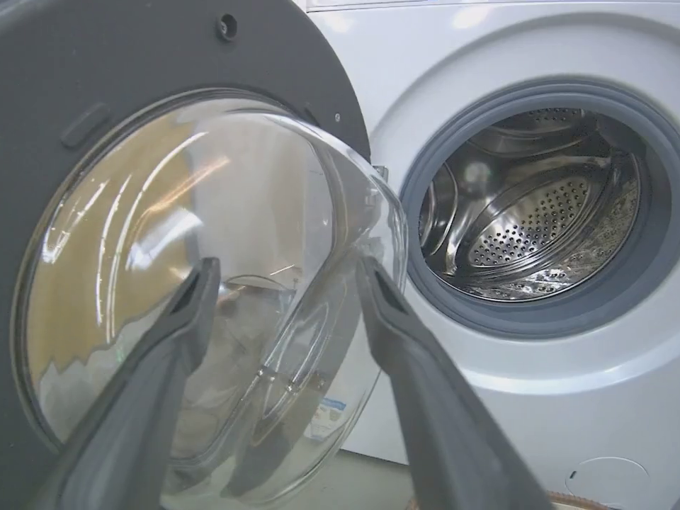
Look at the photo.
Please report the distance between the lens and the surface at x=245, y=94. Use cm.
20.9 centimeters
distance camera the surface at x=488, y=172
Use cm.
79.7 centimeters
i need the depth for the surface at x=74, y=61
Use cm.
13.0 centimeters
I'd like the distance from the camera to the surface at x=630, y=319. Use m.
0.485 meters
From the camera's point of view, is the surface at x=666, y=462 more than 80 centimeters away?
no
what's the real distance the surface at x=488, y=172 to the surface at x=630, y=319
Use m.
0.413 meters
